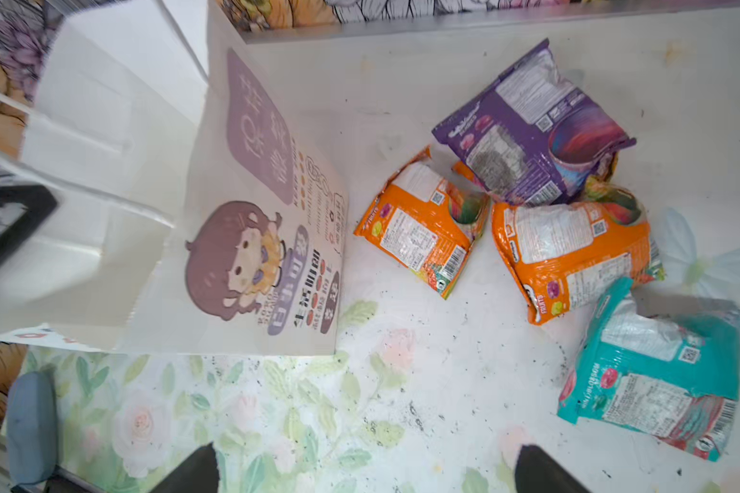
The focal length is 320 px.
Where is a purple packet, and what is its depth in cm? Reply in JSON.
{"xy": [532, 126], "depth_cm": 32.2}
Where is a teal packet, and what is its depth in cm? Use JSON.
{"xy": [652, 373], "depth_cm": 27.8}
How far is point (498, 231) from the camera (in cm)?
33.9
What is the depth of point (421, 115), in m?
0.441
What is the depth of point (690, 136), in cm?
34.6
